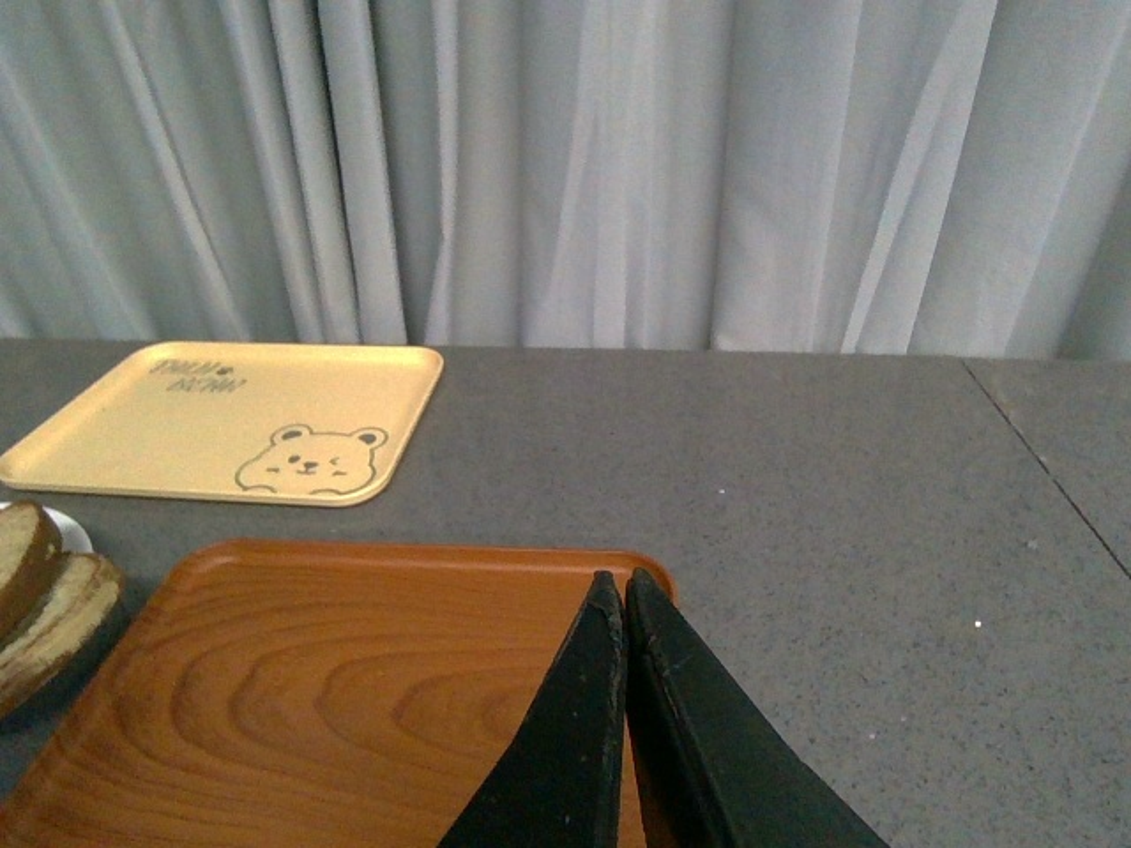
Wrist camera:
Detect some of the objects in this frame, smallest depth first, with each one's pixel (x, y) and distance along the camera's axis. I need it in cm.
bread slice: [87, 587], 35.2 cm
bread slice: [30, 543], 35.4 cm
brown wooden tray: [267, 693], 36.8 cm
white plate: [75, 537], 43.1 cm
white curtain: [845, 175], 55.9 cm

